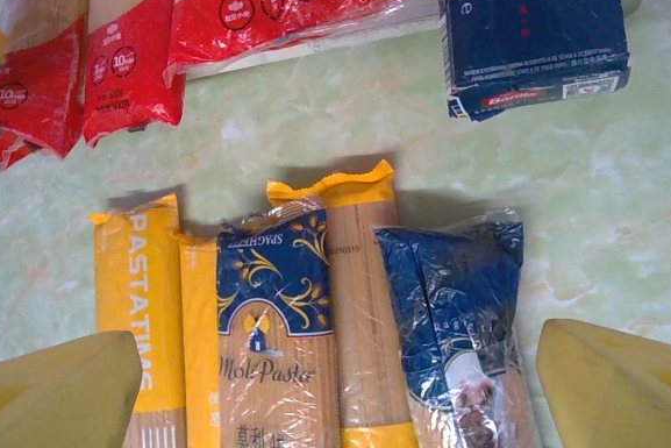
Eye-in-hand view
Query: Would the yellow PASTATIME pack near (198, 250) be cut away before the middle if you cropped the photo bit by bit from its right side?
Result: no
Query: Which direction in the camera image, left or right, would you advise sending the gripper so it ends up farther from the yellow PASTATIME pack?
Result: right
